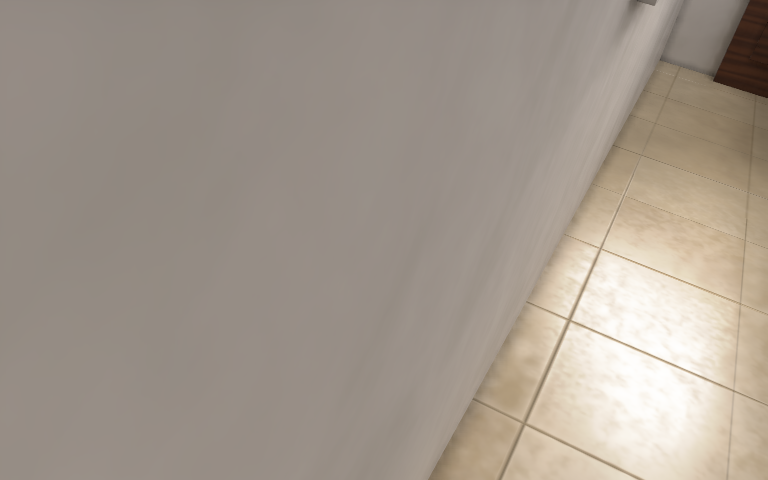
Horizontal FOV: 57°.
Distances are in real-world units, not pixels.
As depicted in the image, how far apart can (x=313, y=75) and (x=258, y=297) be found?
4.30 inches

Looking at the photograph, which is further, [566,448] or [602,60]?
[566,448]

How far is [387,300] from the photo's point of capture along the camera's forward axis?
56.4 centimetres

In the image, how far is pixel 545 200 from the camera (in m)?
1.384

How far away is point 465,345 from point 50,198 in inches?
38.74

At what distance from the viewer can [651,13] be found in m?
2.047

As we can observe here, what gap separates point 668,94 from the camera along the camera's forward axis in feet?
12.398

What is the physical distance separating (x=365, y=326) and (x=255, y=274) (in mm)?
220

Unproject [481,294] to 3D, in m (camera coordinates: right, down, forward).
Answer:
(0.148, 0.083, 1.066)

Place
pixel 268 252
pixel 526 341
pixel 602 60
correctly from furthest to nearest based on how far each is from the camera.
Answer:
pixel 526 341
pixel 602 60
pixel 268 252

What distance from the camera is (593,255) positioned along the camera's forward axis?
7.445ft

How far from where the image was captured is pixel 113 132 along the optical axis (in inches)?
7.97

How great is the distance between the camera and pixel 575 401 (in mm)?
1696

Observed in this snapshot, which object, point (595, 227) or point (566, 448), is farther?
point (595, 227)

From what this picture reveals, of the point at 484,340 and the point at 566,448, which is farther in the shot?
the point at 566,448

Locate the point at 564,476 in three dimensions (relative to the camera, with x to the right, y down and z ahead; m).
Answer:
(0.386, 0.506, 1.500)

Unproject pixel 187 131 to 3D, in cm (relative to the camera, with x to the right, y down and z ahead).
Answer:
(-6.6, -3.6, 23.4)

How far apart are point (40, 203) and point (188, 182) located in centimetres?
6.4

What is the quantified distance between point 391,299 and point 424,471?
2.732 ft

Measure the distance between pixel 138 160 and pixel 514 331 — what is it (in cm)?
173.3

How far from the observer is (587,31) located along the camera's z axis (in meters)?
0.997

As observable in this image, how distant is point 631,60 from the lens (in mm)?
2055

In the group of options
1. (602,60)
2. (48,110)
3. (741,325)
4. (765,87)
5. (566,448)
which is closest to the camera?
(48,110)
